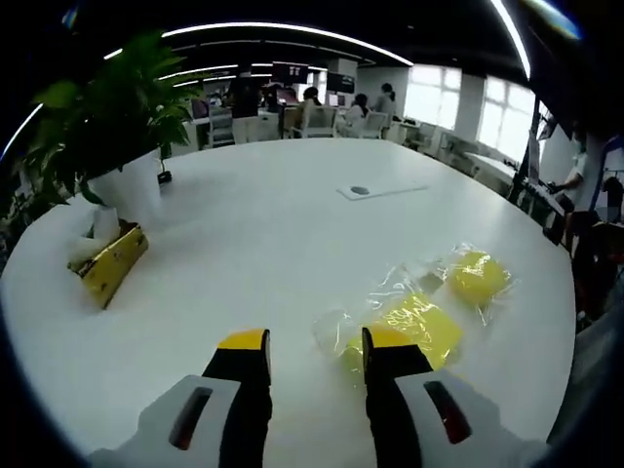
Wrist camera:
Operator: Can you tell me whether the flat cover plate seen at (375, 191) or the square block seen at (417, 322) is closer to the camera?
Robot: square block
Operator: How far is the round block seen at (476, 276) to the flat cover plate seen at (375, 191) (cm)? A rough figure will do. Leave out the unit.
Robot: 30
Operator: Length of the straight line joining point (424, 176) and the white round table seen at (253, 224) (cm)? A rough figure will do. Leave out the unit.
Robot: 57
